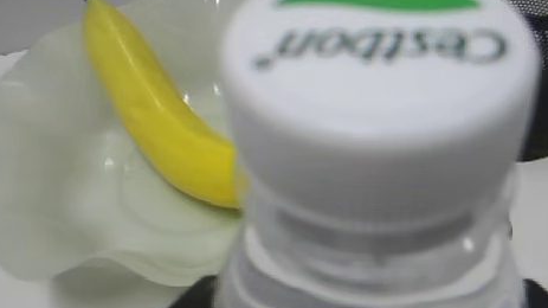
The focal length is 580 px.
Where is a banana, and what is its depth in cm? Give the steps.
Location: (188, 153)
Endpoints: (127, 129), (177, 89)
Span in the image = sqrt((177 - 127)^2 + (129 - 89)^2) = 64 px
Real span ≈ 3.5 cm
Depth = focal length * real span / span in the image = 580 * 3.5 / 64 = 31.7 cm
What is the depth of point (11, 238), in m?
0.259
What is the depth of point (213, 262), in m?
0.280
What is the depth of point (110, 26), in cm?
33.4
